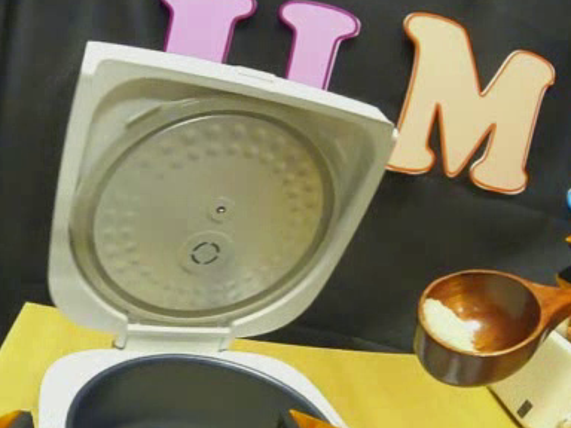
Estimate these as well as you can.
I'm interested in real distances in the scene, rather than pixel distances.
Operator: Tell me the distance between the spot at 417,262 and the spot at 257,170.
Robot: roughly 597 mm
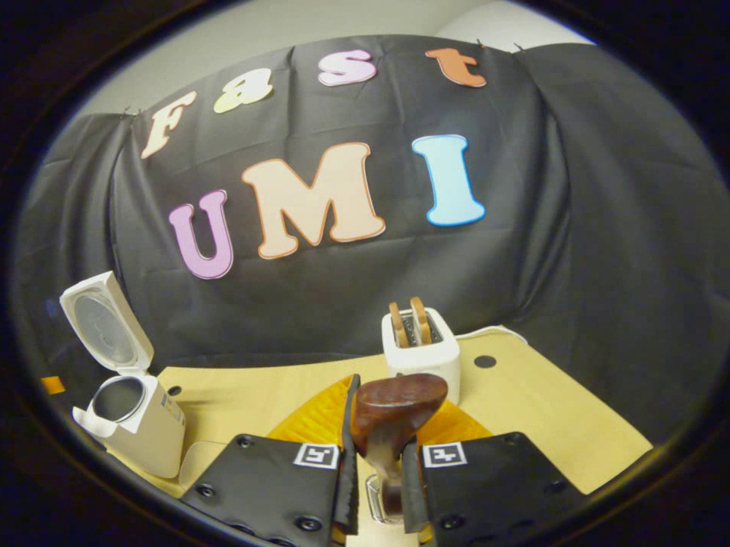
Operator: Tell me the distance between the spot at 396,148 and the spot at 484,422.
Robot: roughly 789 mm
